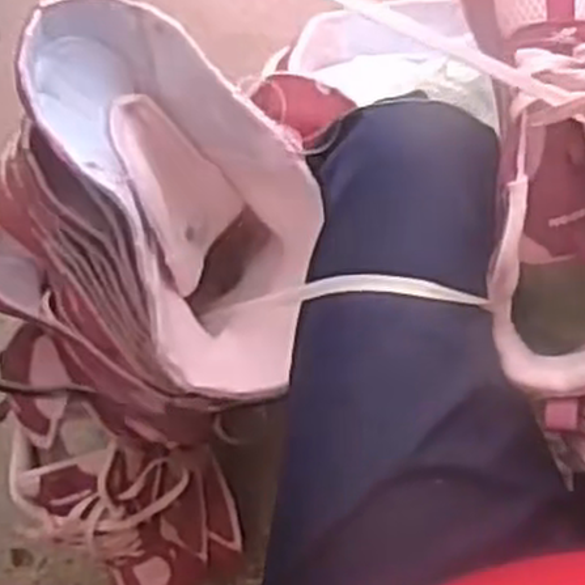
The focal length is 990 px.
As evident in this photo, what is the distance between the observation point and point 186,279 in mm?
653

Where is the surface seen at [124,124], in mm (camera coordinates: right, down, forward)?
(-90, -93, 575)

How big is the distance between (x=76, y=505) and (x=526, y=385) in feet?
1.56

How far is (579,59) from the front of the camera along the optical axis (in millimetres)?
479

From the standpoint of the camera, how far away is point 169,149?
2.021 feet

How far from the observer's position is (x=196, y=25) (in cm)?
107.0

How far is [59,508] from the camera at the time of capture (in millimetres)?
866

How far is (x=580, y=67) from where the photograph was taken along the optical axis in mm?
479

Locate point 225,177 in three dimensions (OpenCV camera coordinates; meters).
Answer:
(-0.040, -0.072, 0.641)

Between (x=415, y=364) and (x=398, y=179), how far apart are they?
10.0cm

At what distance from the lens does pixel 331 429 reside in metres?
0.55

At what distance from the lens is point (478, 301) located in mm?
516

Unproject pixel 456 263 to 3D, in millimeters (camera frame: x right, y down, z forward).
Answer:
(87, -15, 521)

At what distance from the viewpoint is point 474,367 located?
52.0 cm
